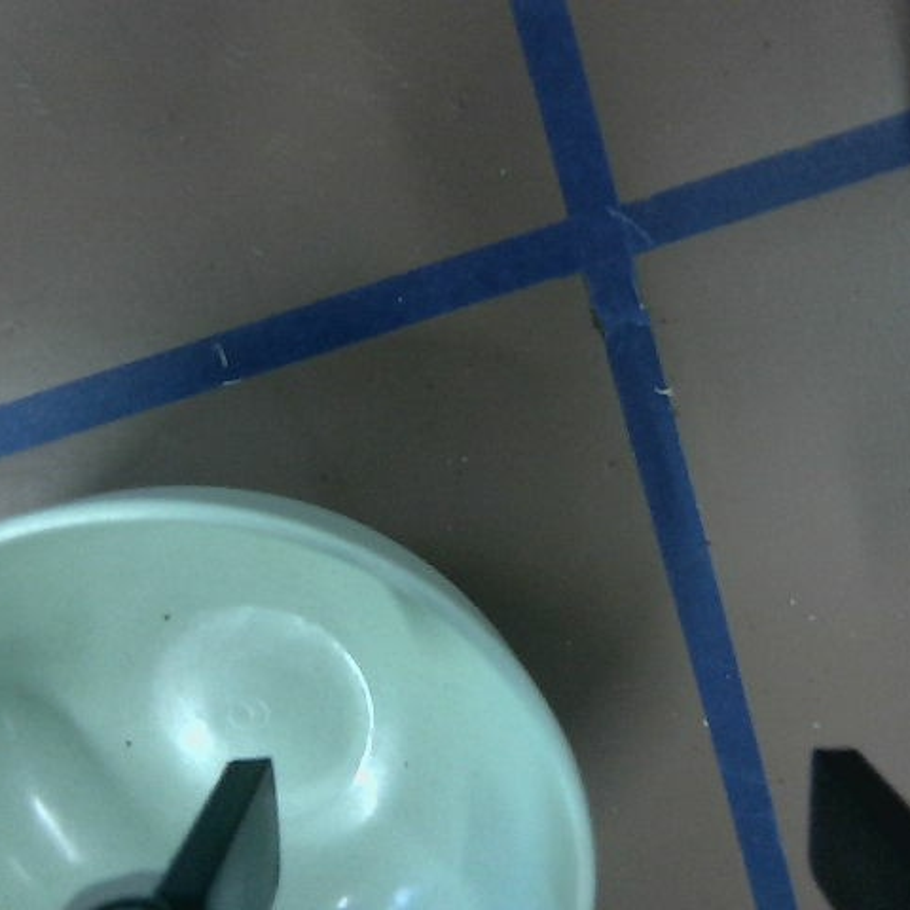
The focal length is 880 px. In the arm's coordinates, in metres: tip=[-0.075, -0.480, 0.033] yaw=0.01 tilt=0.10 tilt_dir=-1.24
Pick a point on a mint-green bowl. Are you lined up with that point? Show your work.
Mint-green bowl: pixel (71, 664)
Spot straight below the gripper: (537, 772)
Error right in the picture ≈ -0.095 m
Error up in the picture ≈ 0.011 m
Picture right, in the arm's axes = (cos(yaw), sin(yaw)) = (cos(0.01), sin(0.01)) = (1.000, 0.010)
Picture up, in the arm's axes = (-sin(yaw), cos(yaw)) = (-0.010, 1.000)
Move = error right · picture right + error up · picture up = -0.095 · (1.000, 0.010) + 0.011 · (-0.010, 1.000) = (-0.095, 0.010) m
Goal = tip + move = (-0.075, -0.480) + (-0.095, 0.010) = (-0.170, -0.470) m
Length of the move = √((-0.095)² + 0.010²) = 0.096 m
Lined up (within 0.02 m)? 0.096 ≥ 0.02, so no
